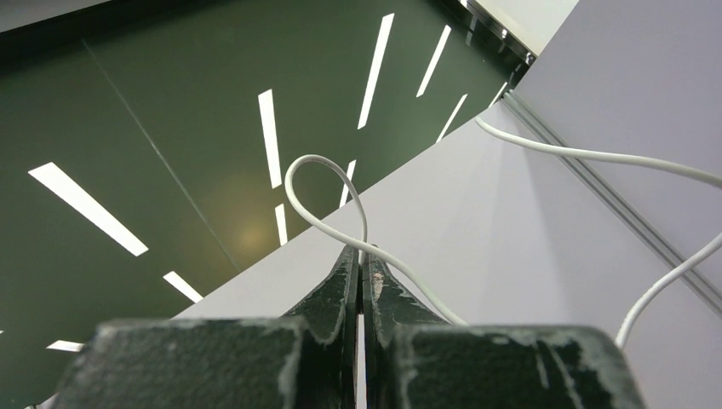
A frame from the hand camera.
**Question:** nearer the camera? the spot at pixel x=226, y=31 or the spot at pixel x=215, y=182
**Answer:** the spot at pixel x=226, y=31

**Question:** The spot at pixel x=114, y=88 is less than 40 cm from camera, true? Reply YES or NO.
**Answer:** NO

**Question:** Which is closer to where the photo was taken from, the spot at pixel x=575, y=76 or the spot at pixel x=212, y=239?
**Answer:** the spot at pixel x=575, y=76

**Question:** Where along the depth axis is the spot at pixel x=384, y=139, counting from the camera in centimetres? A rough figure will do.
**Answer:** 140 cm

